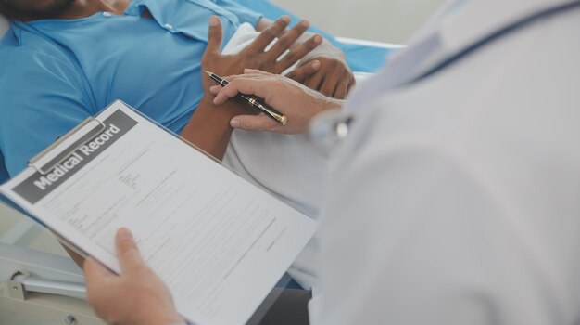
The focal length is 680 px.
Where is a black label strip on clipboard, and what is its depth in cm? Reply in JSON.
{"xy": [72, 155], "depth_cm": 86.5}
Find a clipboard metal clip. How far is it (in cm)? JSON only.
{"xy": [68, 149], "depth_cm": 86.4}
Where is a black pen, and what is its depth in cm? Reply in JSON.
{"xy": [253, 101], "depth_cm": 98.5}
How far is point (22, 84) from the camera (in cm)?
103.5
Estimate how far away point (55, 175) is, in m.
0.84
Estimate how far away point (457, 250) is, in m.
0.53
